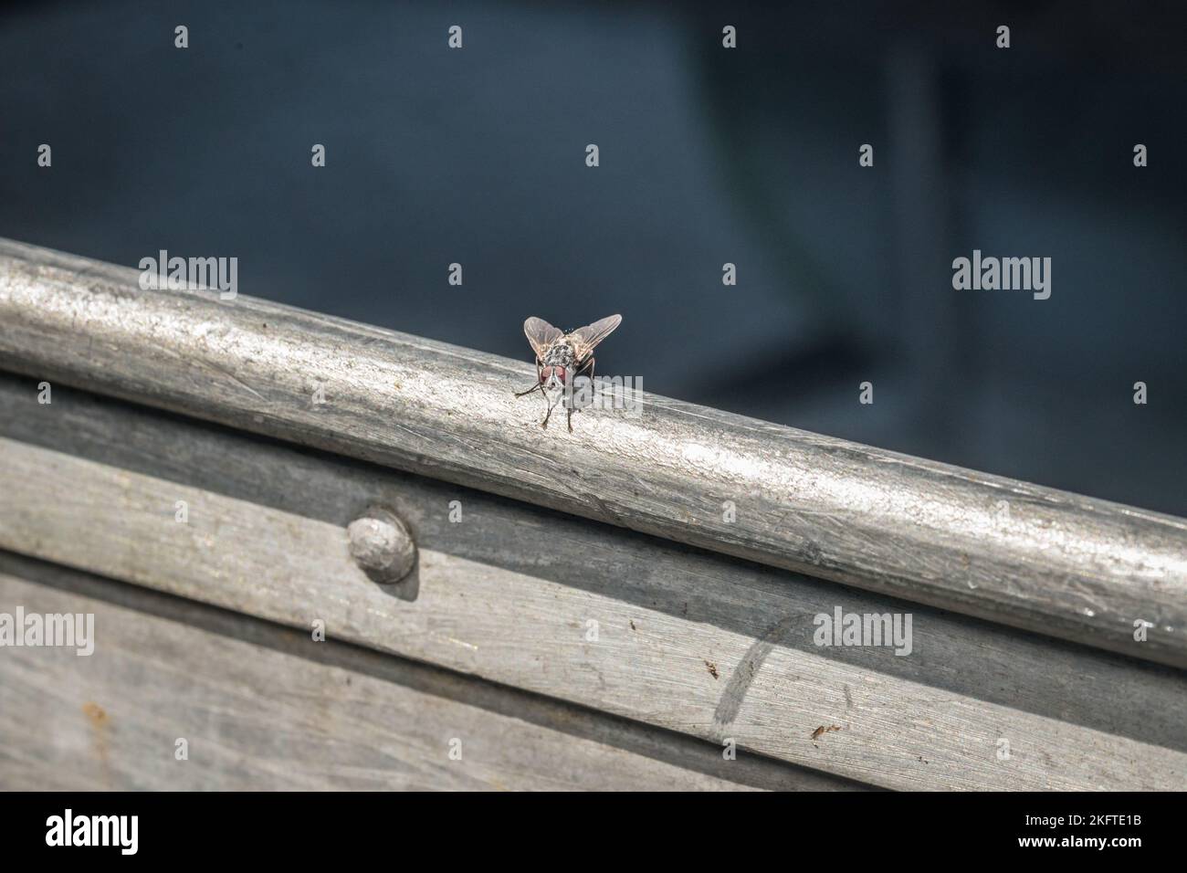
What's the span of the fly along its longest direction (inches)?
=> 0.4 inches
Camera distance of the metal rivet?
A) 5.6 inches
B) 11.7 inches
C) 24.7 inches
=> A) 5.6 inches
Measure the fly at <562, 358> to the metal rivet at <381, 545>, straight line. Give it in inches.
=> 0.8 inches
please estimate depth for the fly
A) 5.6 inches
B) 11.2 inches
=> A) 5.6 inches
